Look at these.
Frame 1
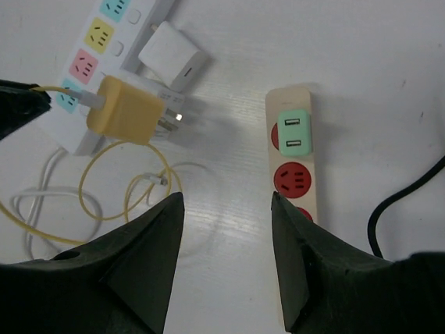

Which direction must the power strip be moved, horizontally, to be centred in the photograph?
Right
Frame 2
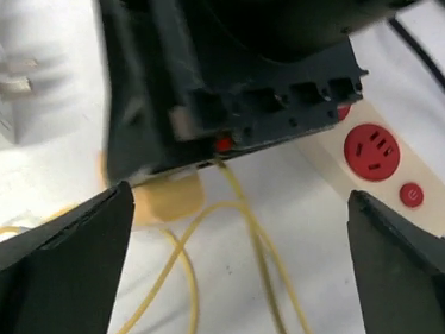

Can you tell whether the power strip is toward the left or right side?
Right
